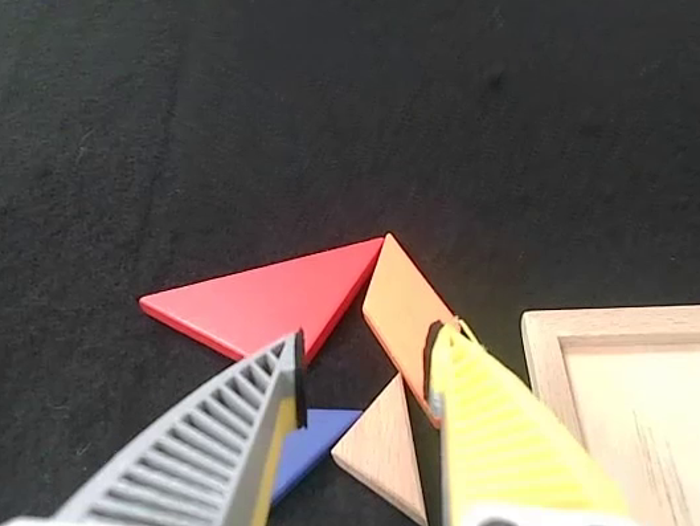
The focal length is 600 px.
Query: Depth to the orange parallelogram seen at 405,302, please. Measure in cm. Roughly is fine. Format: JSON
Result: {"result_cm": 21}
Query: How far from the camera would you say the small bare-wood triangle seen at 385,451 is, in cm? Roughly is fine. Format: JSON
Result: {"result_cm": 18}
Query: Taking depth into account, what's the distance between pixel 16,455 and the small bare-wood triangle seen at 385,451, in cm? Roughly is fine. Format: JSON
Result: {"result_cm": 12}
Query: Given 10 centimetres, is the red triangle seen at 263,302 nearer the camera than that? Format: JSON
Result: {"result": false}
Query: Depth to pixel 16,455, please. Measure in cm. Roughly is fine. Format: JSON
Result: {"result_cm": 19}
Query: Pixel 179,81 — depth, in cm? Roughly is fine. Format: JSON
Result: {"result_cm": 31}
